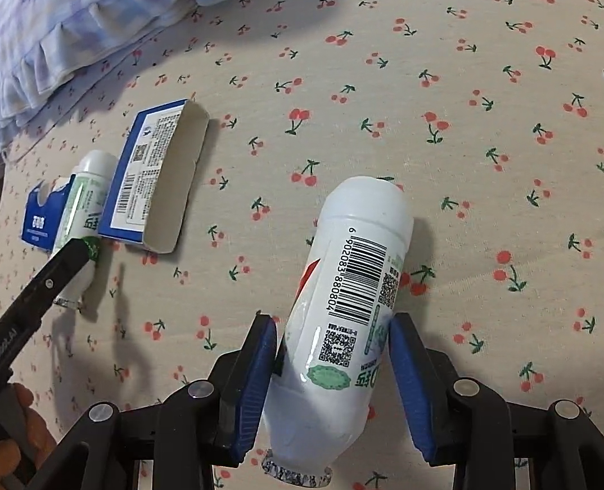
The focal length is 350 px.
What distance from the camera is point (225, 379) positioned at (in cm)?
8.3

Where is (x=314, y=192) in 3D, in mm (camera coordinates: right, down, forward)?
(6, -26, 171)

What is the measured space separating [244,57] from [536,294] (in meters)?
0.230

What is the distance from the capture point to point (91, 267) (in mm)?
215

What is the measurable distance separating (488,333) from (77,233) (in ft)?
0.820

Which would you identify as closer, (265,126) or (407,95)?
(407,95)

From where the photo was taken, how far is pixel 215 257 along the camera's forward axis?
0.186 metres

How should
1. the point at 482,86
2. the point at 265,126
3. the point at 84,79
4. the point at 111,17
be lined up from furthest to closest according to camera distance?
the point at 84,79, the point at 111,17, the point at 265,126, the point at 482,86

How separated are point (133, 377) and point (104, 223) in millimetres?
99

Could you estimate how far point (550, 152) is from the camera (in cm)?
12.9

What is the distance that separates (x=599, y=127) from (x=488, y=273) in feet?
0.333

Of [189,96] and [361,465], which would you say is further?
[189,96]

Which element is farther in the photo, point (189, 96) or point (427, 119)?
point (189, 96)

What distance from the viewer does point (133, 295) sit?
8.08 inches

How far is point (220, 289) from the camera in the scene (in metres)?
0.180

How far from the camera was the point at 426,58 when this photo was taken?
16.5 centimetres

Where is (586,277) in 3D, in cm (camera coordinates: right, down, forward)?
(12.1, 1.5, 11.2)

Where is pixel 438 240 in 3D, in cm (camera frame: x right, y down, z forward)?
(5.9, -0.2, 14.3)

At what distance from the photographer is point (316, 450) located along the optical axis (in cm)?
9.6

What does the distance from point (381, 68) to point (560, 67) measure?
4.15 inches

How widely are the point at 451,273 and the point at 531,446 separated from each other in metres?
0.089

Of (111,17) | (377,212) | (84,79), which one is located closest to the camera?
(377,212)

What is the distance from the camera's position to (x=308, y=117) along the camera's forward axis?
0.184 metres
